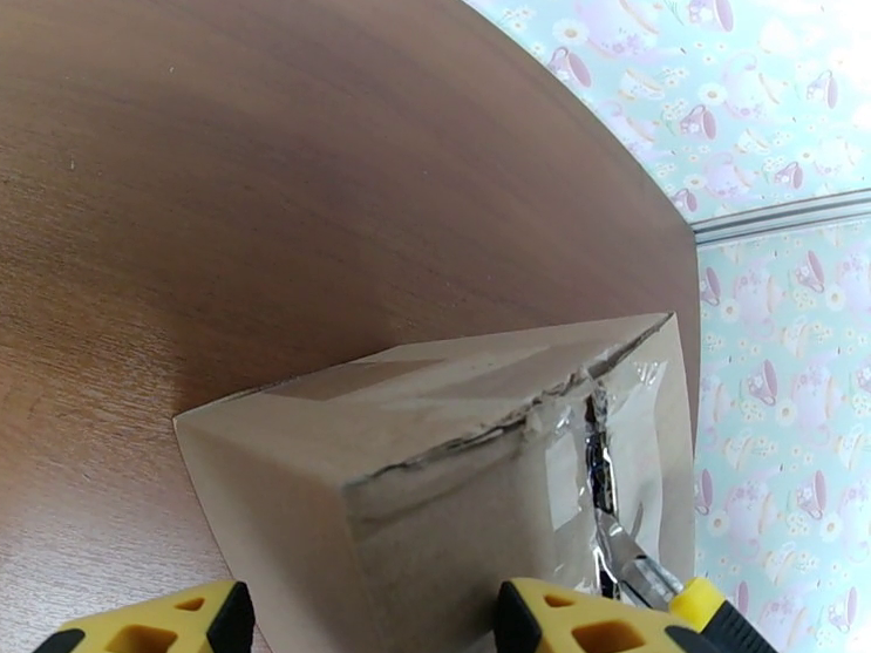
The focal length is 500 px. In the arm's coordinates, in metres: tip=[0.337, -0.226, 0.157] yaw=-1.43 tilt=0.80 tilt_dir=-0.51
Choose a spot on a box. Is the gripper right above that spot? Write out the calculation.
Box: at (374, 491)
Going straight down, the gripper lands at: (390, 595)
Error right in the picture: about -0.014 m
Error up in the picture: about 0.025 m
Picture right, in the arm's axes = (cos(yaw), sin(yaw)) = (cos(-1.43), sin(-1.43)) = (0.140, -0.990)
Picture up, in the arm's axes = (-sin(yaw), cos(yaw)) = (0.990, 0.140)
Move = error right * picture right + error up * picture up = -0.014 * (0.140, -0.990) + 0.025 * (0.990, 0.140) = (0.023, 0.017) m
Target = tip + move = (0.337, -0.226) + (0.023, 0.017) = (0.360, -0.209) m
Distance to move = sqrt(0.023^2 + 0.017^2) = 0.029 m
Lined up (within 0.02 m)? 0.029 >= 0.02, so no
